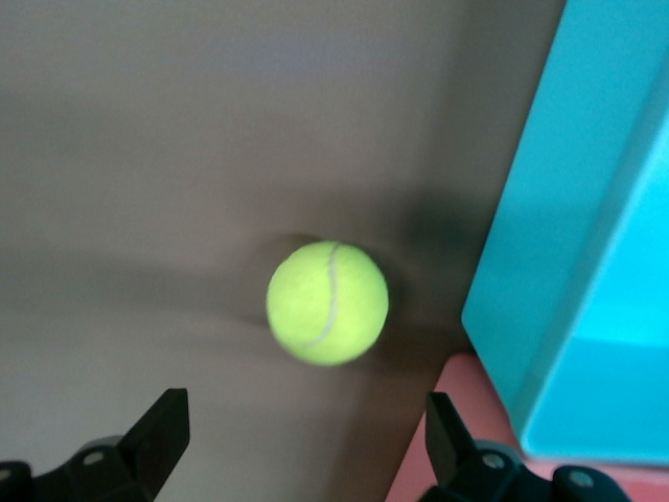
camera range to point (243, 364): 26 centimeters
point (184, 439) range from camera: 15 centimeters
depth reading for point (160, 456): 13 centimeters
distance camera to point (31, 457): 27 centimeters
